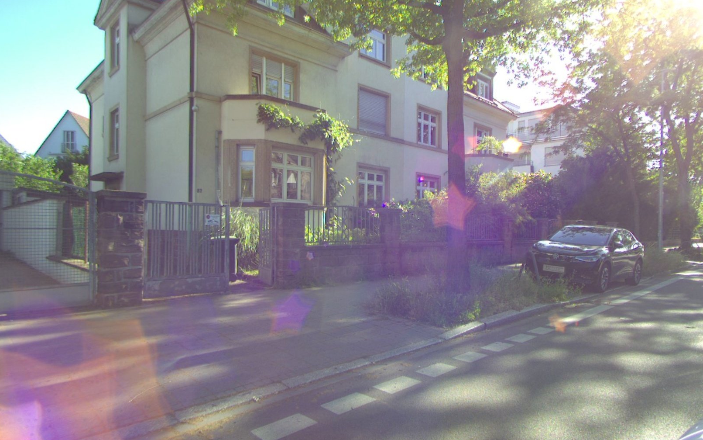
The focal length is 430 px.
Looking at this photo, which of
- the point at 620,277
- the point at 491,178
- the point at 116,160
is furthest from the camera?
the point at 491,178

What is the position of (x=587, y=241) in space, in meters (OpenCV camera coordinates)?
(6.13, 0.55, 11.41)

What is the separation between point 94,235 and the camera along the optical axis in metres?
6.78

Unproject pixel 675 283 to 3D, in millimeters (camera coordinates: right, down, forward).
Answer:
(9070, 1723, 12356)

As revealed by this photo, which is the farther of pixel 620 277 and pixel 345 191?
pixel 345 191

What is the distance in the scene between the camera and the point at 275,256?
941 cm

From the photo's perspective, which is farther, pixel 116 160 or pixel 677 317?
pixel 116 160

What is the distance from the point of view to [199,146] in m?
13.1

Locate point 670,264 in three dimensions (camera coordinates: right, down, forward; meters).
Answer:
(11.66, 1.55, 16.13)

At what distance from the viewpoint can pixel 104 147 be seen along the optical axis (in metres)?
17.6

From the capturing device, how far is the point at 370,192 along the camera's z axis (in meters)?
21.3

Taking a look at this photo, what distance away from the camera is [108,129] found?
56.4 feet

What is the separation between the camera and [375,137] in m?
18.7

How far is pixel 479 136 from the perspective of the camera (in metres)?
25.1

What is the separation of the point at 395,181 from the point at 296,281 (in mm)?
11074

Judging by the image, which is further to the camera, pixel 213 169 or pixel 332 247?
pixel 213 169

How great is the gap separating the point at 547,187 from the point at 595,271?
15.1 metres

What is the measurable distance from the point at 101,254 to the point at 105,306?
78 centimetres

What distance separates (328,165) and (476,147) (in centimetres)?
1153

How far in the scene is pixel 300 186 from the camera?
47.5ft

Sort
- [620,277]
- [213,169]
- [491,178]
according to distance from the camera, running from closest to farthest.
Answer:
[620,277]
[213,169]
[491,178]

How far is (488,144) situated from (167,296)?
19.8 metres

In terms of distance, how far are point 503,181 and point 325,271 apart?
48.7 feet
